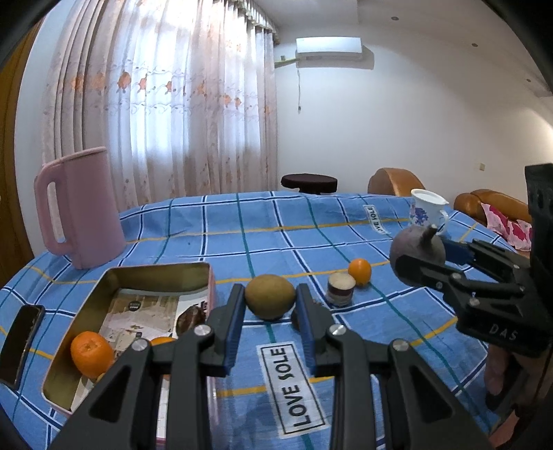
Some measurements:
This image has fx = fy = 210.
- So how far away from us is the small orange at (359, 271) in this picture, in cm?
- 26.5 cm, roughly.
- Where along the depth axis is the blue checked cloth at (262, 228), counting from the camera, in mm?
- Looks like 436 mm.
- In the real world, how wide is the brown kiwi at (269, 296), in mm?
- I'd say 27 mm.
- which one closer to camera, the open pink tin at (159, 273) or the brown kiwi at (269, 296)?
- Pretty sure it's the brown kiwi.
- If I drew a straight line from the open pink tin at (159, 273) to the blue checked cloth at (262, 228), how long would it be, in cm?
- roughly 24.4 cm
